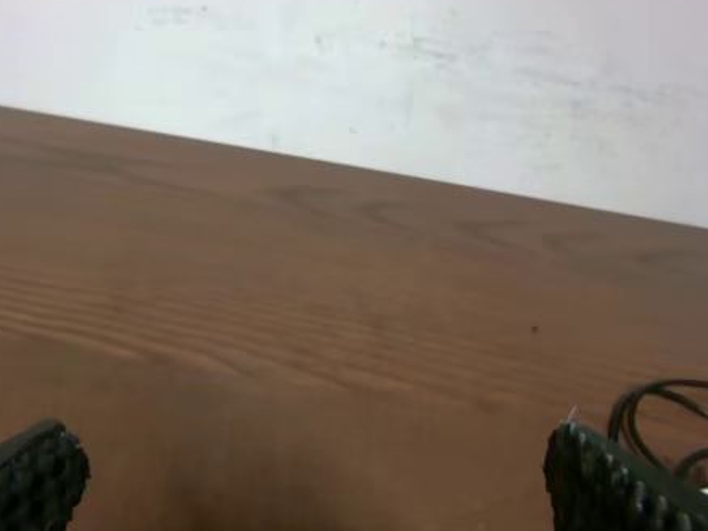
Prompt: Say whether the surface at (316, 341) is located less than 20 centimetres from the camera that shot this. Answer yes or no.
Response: No

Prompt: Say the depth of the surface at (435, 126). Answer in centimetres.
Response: ~60.9 centimetres

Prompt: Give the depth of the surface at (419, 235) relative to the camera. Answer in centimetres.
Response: ~53.1 centimetres

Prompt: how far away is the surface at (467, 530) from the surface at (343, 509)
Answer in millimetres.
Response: ~68 millimetres

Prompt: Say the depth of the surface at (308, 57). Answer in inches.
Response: ~22.2 inches

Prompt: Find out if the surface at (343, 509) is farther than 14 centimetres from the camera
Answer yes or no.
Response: Yes

